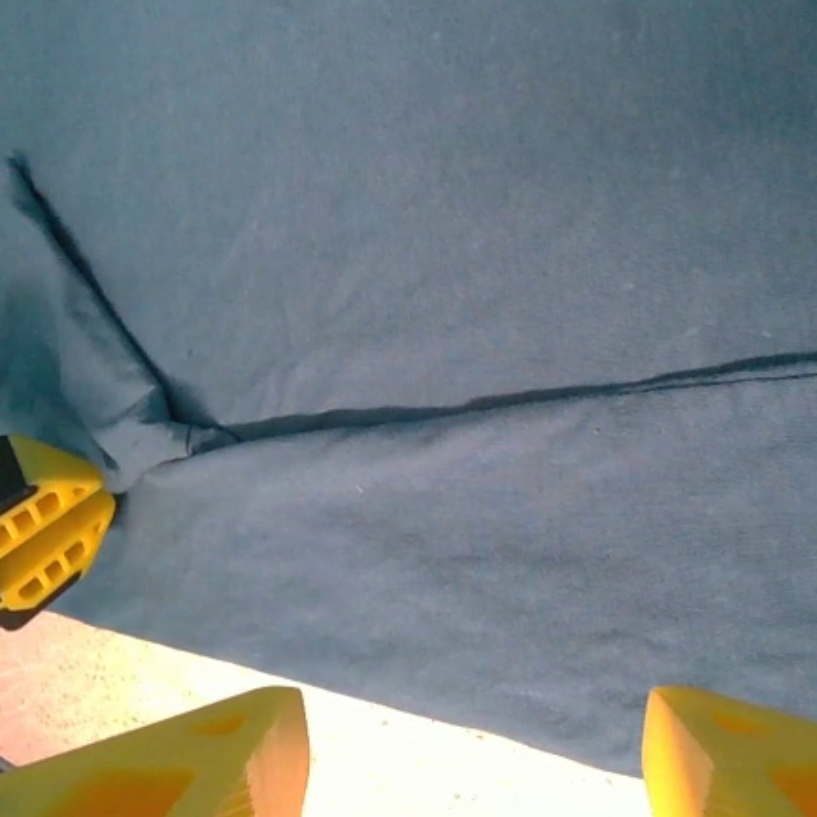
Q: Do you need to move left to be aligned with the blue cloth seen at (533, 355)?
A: nope
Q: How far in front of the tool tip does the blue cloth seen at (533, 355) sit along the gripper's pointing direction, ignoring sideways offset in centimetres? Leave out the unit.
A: 12.9
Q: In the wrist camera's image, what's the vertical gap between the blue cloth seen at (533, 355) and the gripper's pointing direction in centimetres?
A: up by 0.3
